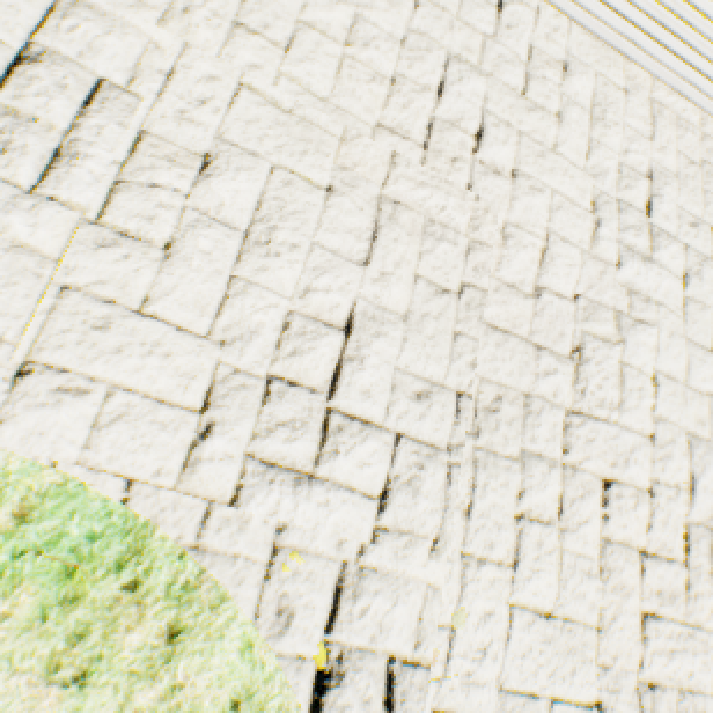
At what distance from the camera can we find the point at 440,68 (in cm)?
542

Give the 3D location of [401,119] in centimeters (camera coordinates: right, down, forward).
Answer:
(33, -172, 512)

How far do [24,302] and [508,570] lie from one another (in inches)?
121

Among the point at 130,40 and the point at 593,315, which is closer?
the point at 130,40

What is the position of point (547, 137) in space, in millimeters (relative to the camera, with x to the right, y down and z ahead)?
(1587, -1824, 5796)

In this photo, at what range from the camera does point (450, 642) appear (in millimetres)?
4396

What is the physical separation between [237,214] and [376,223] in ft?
3.03

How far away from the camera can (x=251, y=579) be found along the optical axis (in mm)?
3992

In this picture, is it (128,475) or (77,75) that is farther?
(77,75)

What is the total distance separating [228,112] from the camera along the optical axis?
4508 mm

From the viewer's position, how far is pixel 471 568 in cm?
456

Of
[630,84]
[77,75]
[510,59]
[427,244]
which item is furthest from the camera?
[630,84]

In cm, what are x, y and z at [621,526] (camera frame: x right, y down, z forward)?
(184, 114, 516)

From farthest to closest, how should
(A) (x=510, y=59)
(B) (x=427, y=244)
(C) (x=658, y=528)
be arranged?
(A) (x=510, y=59) → (C) (x=658, y=528) → (B) (x=427, y=244)

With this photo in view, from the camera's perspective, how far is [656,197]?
20.6 feet

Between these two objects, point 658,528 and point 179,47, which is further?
point 658,528

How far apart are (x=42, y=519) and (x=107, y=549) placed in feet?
1.02

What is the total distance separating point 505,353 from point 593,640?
1.85 metres

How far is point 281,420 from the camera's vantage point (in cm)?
424

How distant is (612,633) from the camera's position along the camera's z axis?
4.91 metres

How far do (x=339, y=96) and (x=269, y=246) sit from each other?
1281 mm

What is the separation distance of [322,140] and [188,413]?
1.94 metres

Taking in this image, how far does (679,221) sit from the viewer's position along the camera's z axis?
20.8 ft
